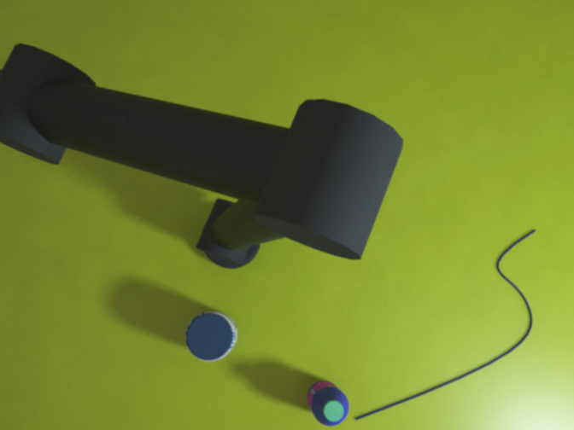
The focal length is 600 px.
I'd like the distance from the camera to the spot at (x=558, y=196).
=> Around 114.8 cm.
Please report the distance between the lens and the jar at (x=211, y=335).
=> Around 95.5 cm.
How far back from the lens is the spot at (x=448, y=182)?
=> Around 114.3 cm.
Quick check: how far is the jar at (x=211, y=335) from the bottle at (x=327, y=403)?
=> Around 20.8 cm.
